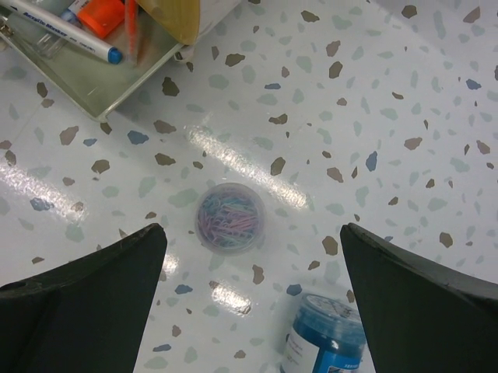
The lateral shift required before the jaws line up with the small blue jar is 5.9cm to the right.
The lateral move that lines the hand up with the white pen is 12.7cm to the left.
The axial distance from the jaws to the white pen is 15.9cm.
